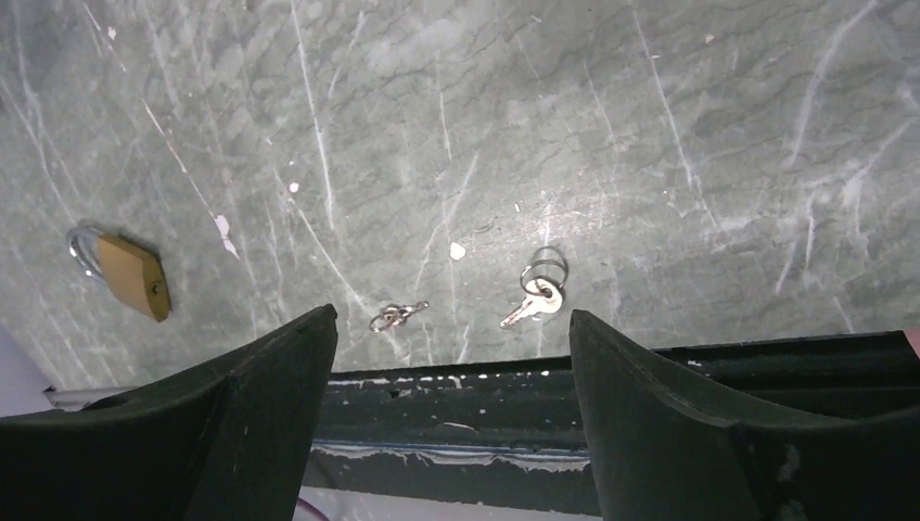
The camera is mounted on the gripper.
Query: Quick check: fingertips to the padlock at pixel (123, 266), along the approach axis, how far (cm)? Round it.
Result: I'd say 15 cm.
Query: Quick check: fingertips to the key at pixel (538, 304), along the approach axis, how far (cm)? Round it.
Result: I'd say 6 cm.
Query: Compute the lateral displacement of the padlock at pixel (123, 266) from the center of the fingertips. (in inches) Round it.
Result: It comes to 11 in to the left.
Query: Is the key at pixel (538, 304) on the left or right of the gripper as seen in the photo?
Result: Going by the photo, right.
